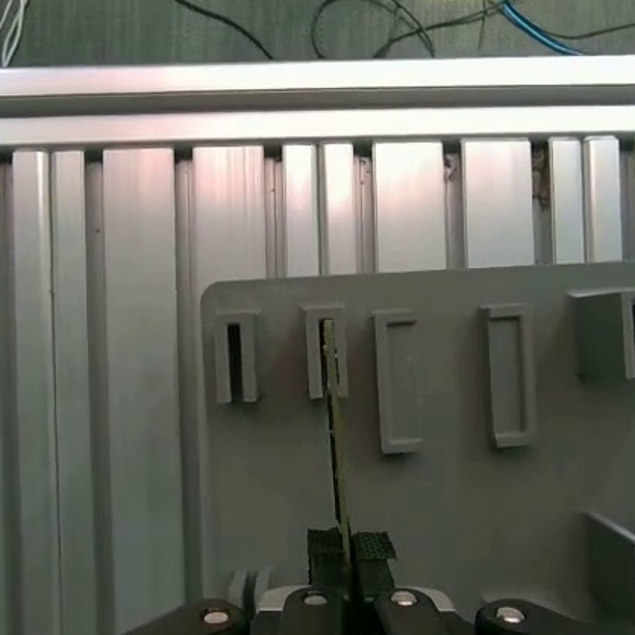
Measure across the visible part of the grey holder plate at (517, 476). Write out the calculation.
True span ~ 14.6 cm
Opposite edges: (461, 270), (472, 607)
Span in pixels = sqrt((472 - 461)**2 + (607 - 270)**2) = 337 px
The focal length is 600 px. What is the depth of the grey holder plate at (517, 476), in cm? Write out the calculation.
Depth = focal length * true span / span in pixels = 600 * 14.6 / 337 = 26.0 cm
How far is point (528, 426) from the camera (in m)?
0.247
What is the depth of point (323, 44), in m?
1.100
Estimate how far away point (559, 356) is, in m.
0.258
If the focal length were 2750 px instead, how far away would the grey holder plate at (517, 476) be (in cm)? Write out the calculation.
Depth = focal length * true span / span in pixels = 2750 * 14.6 / 337 = 119.1 cm
